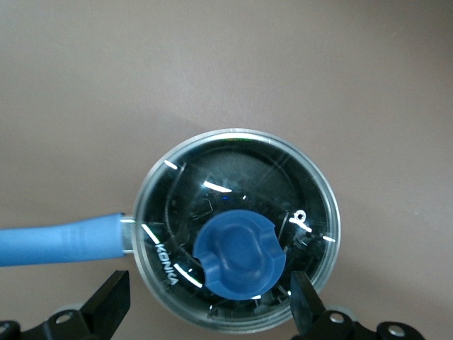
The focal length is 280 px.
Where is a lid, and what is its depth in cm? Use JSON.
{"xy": [255, 182], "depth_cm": 28.2}
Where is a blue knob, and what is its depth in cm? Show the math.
Location: (238, 251)
Endpoints: (223, 213), (255, 296)
Span in the image = √((255 − 223)² + (296 − 213)²) = 89 px
Real span ≈ 6.4 cm
Distance from the camera = focal length × real span ÷ span in the image = 280 × 6.4 ÷ 89 = 20.1 cm
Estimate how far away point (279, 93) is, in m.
0.302
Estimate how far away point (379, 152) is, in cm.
31.2
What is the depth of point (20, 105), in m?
0.297
